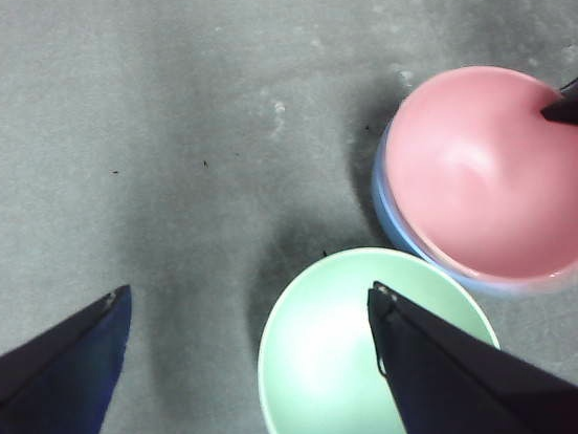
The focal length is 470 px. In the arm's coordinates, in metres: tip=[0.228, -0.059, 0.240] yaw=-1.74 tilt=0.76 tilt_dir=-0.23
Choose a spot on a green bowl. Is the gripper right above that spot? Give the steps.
Green bowl: at (328, 402)
Spot straight below the gripper: (234, 363)
Gap right in the image ≈ 0.065 m
Gap up in the image ≈ -0.026 m
Image right, in the arm's axes = (cos(yaw), sin(yaw)) = (cos(-1.74), sin(-1.74)) = (-0.168, -0.986)
Image up, in the arm's axes = (-sin(yaw), cos(yaw)) = (0.986, -0.168)
Move = gap right × image right + gap up × image up = 0.065 × (-0.168, -0.986) + (-0.026) × (0.986, -0.168) = (-0.037, -0.060) m
New position = tip + move = (0.228, -0.059) + (-0.037, -0.060) = (0.191, -0.119) m
Distance to move = √((-0.037)² + (-0.060)²) = 0.070 m
Lined up (within 0.02 m)? 0.070 ≥ 0.02, so no
